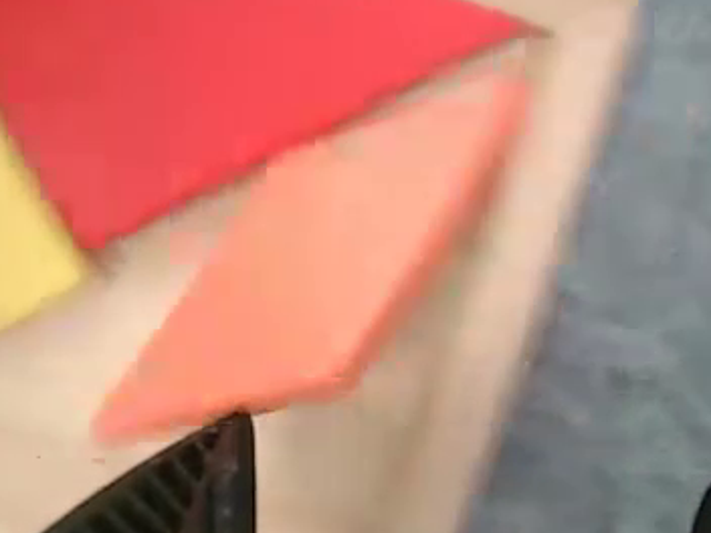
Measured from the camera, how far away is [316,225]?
0.125 m

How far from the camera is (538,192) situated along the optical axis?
132 millimetres

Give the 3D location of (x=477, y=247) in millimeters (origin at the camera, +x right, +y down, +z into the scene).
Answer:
(18, -3, 135)

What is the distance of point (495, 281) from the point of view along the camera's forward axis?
133 millimetres

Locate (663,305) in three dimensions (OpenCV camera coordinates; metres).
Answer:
(0.048, 0.006, 0.145)

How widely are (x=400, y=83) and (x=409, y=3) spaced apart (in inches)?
0.42

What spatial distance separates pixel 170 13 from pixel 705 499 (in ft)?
0.301

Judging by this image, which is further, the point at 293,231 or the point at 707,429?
the point at 707,429

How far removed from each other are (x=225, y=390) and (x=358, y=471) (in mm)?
28

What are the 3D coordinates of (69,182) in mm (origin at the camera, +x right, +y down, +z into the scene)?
(-39, -11, 123)

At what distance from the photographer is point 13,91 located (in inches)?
4.75

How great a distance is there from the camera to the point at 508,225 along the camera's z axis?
5.21 inches

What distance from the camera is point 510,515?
0.484 ft

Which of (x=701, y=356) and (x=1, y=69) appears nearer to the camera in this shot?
(x=1, y=69)

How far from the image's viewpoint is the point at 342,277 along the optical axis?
12.3 cm

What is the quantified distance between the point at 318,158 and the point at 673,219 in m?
0.057

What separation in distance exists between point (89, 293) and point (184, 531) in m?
0.044

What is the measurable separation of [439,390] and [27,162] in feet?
0.221

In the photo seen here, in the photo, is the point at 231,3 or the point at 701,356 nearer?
the point at 231,3

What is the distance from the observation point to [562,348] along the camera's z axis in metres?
0.144

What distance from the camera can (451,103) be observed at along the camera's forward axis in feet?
0.414
